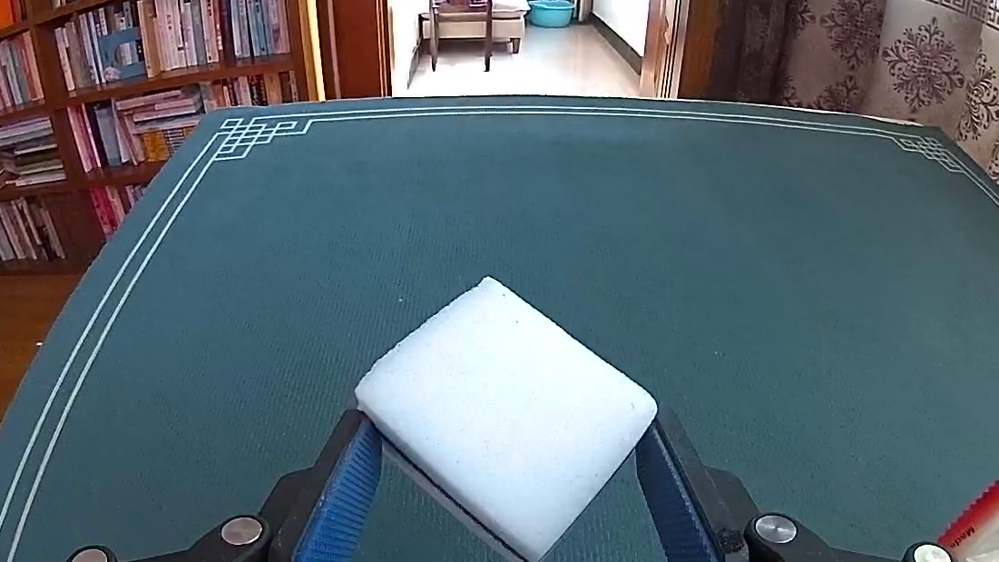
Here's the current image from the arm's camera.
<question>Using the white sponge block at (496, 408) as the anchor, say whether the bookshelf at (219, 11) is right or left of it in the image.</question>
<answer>left</answer>
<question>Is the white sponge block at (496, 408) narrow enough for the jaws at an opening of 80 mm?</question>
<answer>yes</answer>
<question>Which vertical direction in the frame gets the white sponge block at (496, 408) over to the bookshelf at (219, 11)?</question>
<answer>up</answer>
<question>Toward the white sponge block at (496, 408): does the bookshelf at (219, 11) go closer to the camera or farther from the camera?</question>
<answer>closer</answer>
